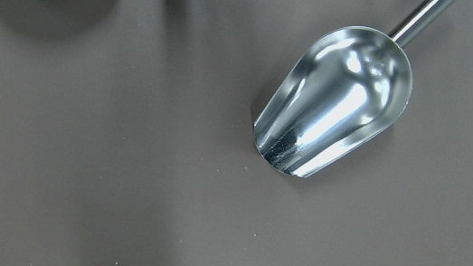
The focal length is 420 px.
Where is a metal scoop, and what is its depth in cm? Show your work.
Position in the image: (346, 91)
Opposite edges: (348, 27), (403, 109)
Size in the image = sqrt((403 - 348)^2 + (109 - 27)^2) = 99 px
Real size: about 8.6 cm
Depth = focal length * real size / size in the image = 420 * 8.6 / 99 = 36.5 cm
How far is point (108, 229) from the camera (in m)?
0.40
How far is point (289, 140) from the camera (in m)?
0.38
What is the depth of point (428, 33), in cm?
40.2
